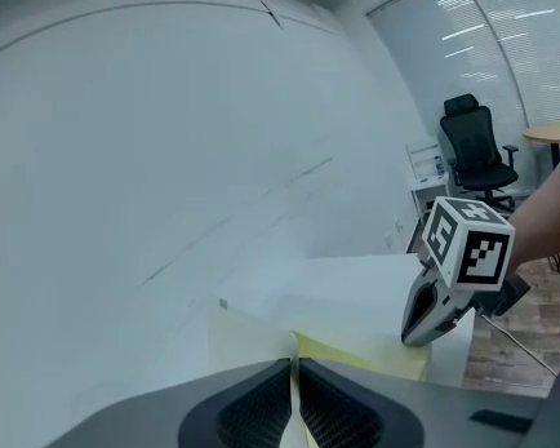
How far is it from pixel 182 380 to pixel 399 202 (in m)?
1.93

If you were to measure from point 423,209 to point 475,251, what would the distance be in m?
2.47

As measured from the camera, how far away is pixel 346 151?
3.886 feet

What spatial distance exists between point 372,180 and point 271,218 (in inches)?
37.17

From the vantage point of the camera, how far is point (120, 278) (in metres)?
0.44

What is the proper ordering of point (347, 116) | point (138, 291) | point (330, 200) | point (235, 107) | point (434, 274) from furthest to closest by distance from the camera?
point (347, 116) → point (330, 200) → point (235, 107) → point (138, 291) → point (434, 274)

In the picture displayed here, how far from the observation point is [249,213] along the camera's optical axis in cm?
71.4

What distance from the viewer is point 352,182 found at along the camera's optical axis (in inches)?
45.85

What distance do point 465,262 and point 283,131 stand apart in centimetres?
90.1

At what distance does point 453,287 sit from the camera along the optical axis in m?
0.14

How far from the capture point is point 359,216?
3.755 ft

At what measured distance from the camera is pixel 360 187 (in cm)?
121.2

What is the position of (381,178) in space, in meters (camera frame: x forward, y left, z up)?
(1.436, -0.781, 0.377)

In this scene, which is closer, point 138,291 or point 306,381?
point 306,381

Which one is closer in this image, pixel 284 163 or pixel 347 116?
pixel 284 163

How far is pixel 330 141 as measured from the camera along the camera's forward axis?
1.10 m

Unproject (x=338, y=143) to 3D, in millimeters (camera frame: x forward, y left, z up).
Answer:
(1147, -345, 493)

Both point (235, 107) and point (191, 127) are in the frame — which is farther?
point (235, 107)

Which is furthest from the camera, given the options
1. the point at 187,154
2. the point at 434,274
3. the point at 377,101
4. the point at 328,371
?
the point at 377,101

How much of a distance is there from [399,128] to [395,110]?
214 mm

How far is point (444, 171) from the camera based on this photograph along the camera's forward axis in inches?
70.81

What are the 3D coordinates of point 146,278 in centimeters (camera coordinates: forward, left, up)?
(48.0, 37.8, -13.7)

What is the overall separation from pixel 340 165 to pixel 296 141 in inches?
12.89
